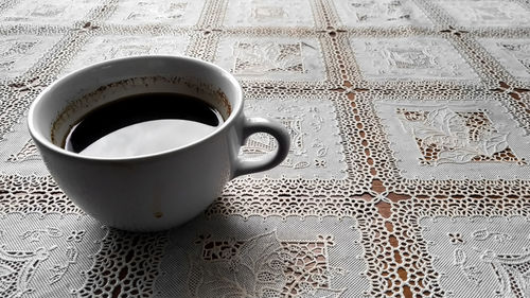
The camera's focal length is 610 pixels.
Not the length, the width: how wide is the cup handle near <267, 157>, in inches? 0.9 in
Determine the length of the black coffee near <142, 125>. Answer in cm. 7.6 cm
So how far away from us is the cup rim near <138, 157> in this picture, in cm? 24.2 cm
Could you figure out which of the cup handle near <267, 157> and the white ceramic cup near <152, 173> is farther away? The cup handle
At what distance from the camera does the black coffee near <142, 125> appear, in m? 0.298 m
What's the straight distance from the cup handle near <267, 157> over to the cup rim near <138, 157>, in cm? 7.4 cm
